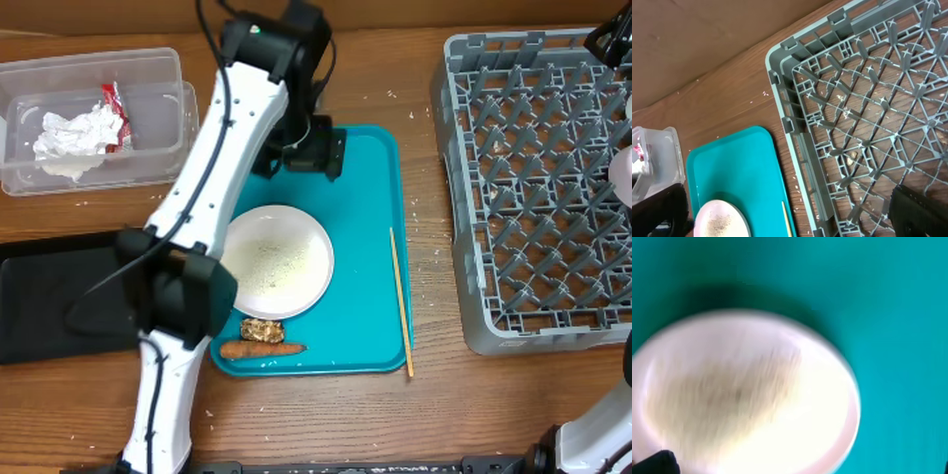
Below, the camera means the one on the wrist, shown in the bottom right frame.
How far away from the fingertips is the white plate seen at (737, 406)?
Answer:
16.7 centimeters.
